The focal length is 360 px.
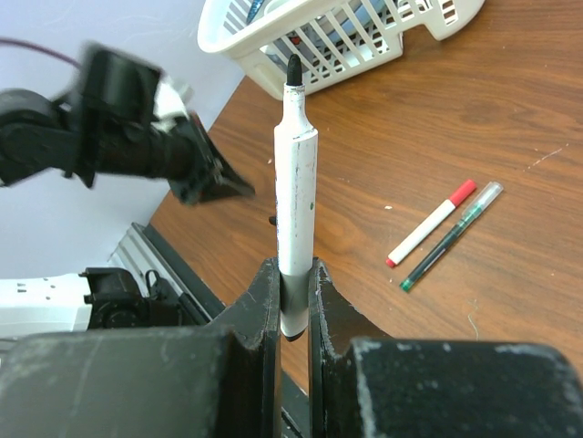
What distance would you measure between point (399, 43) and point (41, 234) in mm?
676

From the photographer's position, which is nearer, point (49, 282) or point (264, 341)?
point (264, 341)

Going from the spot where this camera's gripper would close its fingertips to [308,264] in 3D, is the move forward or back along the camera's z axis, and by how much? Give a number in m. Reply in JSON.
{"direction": "back", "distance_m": 0.021}

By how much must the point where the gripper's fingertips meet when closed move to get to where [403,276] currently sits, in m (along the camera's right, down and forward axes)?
(0.112, 0.037, 0.231)

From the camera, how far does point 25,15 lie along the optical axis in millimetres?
517

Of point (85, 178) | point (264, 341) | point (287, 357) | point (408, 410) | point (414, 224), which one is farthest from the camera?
point (287, 357)

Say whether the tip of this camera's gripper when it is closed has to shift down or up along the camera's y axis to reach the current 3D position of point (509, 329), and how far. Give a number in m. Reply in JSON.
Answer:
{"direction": "down", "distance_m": 0.073}

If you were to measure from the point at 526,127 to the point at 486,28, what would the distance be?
0.527 feet

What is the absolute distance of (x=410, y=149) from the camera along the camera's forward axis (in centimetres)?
43.6

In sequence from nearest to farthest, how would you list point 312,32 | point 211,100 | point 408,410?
point 408,410 < point 312,32 < point 211,100

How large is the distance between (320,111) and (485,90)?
0.235 metres

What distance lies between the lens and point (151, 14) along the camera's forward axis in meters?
0.614

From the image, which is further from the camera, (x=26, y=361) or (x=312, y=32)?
(x=312, y=32)

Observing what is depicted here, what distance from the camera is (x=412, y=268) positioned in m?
0.378

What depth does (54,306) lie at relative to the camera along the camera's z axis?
0.390 meters

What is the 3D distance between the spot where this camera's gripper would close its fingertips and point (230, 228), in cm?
43.7

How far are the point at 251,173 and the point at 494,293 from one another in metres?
0.399

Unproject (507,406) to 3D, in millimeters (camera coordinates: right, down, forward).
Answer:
(18, 16, 31)

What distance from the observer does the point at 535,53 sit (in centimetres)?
39.2

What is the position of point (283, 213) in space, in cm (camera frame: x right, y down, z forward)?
(-0.5, -0.4, 11.4)

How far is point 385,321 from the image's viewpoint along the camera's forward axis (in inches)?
14.66

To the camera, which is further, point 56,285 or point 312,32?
point 312,32

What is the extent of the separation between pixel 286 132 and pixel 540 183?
1.097 ft

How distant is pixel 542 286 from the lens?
30.6cm

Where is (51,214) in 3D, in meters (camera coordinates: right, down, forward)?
(-0.448, -0.018, 0.642)

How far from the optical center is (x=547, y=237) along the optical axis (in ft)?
1.041

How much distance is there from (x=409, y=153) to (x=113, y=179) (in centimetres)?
55.2
